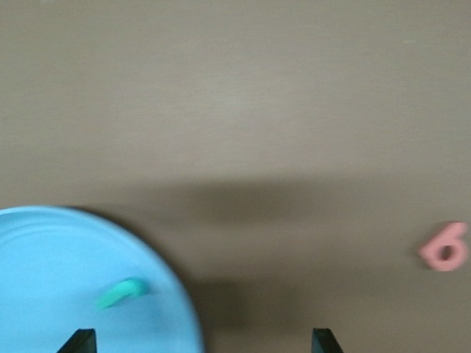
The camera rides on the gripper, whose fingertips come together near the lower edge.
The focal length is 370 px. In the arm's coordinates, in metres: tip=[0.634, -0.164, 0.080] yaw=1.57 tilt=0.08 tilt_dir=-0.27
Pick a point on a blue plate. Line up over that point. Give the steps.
Blue plate: pixel (16, 278)
Going straight down, the gripper lands at: (216, 269)
Offset right in the image ~ -0.135 m
Offset up in the image ~ -0.003 m
Image right, in the arm's axes = (cos(yaw), sin(yaw)) = (cos(1.57), sin(1.57)) = (0.001, 1.000)
Image up, in the arm's axes = (-sin(yaw), cos(yaw)) = (-1.000, 0.001)
Move = offset right * image right + offset up * image up = -0.135 * (0.001, 1.000) + (-0.003) * (-1.000, 0.001) = (0.003, -0.135) m
New position = tip + move = (0.634, -0.164) + (0.003, -0.135) = (0.637, -0.299) m
Length of the move = sqrt(0.003**2 + (-0.135)**2) = 0.135 m
Lined up to begin with (within 0.02 m)? 0.135 >= 0.02, so no
